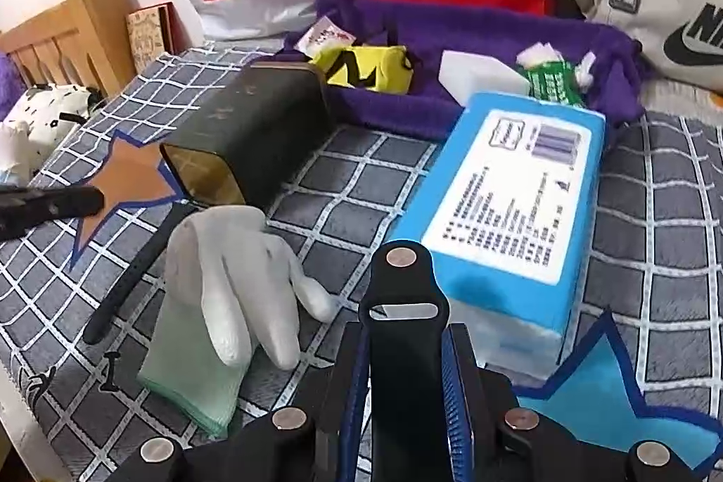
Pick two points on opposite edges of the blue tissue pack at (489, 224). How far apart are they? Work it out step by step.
Real size ≈ 8.9 cm
Edge pixels: (409, 203), (587, 251)
Size in the image = sqrt((587 - 409)^2 + (251 - 203)^2) = 184 px
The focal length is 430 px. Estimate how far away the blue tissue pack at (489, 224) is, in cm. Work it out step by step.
Distance from the camera = focal length * real size / size in the image = 430 * 8.9 / 184 = 20.8 cm
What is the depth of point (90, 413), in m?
0.20
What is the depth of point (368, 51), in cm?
39.9
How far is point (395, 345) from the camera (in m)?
0.11
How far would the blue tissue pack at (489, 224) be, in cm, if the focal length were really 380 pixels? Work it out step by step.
Distance from the camera = focal length * real size / size in the image = 380 * 8.9 / 184 = 18.4 cm
